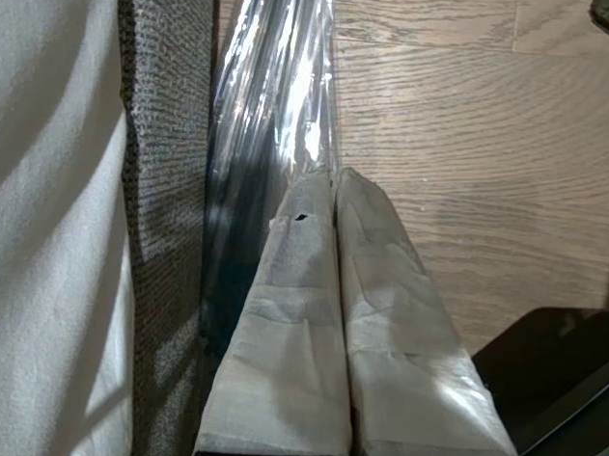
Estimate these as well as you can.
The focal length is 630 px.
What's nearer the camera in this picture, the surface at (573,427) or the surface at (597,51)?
The surface at (573,427)
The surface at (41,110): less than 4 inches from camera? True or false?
False
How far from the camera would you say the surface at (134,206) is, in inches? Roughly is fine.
~11 inches
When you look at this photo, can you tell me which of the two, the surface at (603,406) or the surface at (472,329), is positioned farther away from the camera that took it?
The surface at (472,329)
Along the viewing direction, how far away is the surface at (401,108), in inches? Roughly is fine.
~23 inches
